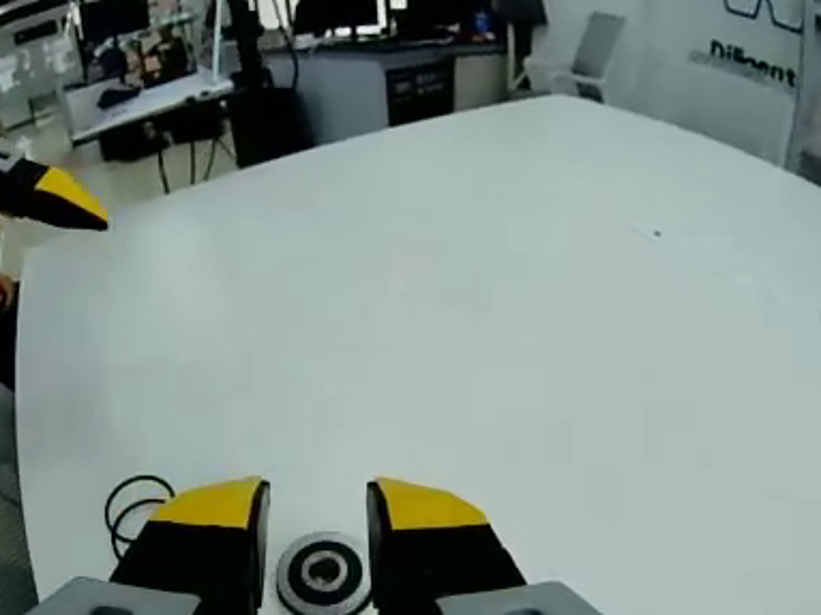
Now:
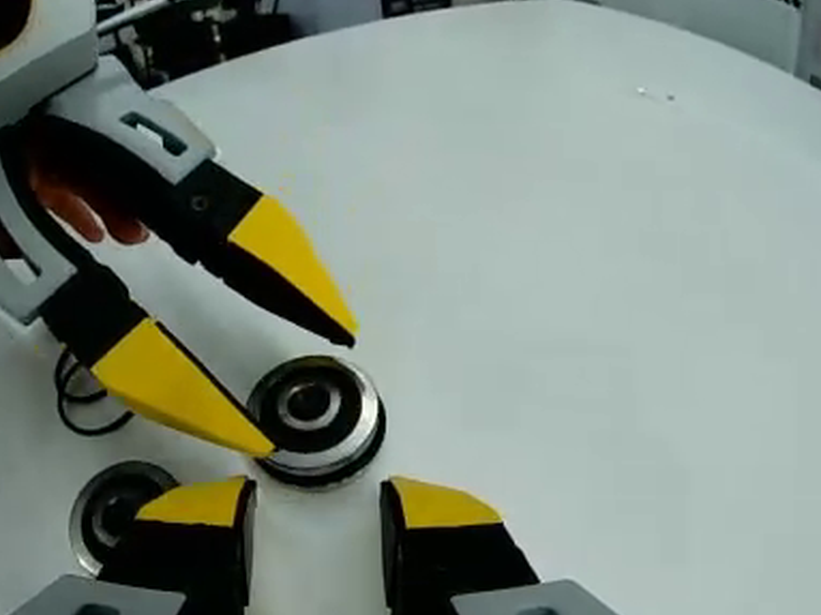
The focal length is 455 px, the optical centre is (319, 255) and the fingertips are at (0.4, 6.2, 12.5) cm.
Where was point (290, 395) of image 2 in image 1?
[311, 563]
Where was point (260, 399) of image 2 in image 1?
[288, 562]
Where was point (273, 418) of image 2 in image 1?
[297, 579]
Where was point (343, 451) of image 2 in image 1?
[347, 604]
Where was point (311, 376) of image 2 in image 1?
[327, 549]
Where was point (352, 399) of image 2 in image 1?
[355, 569]
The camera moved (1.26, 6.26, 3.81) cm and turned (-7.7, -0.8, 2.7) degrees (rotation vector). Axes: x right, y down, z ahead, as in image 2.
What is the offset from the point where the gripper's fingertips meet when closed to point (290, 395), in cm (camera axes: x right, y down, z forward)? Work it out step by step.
In image 1: (311, 563)
Lens distortion: too large to triangulate
Depth by eye ≈ 13.6 cm
Right of the camera = (x - centre x) · depth / focal length = (290 - 319) · 13.6 / 455 = -0.9 cm
Down from the camera = (y - centre y) · depth / focal length = (395 - 255) · 13.6 / 455 = 4.2 cm
From the fingertips = (right, down, depth) - fingertips = (-0.9, 4.2, 13.6) - (0.4, 6.2, 12.5) = (-1.3, -2.0, 1.1) cm
If I closed now, would that point be between the fingertips? no
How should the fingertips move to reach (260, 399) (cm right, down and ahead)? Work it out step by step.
In image 1: (288, 562)
Lens distortion: too large to triangulate
Depth by eye ≈ 13.7 cm
Right of the camera ≈ -1.8 cm
Down from the camera ≈ 4.5 cm
From the fingertips = (right, down, depth) - fingertips = (-1.8, 4.5, 13.7) - (0.4, 6.2, 12.5) = (-2.2, -1.7, 1.2) cm
If I closed now, would that point be between the fingertips? maybe
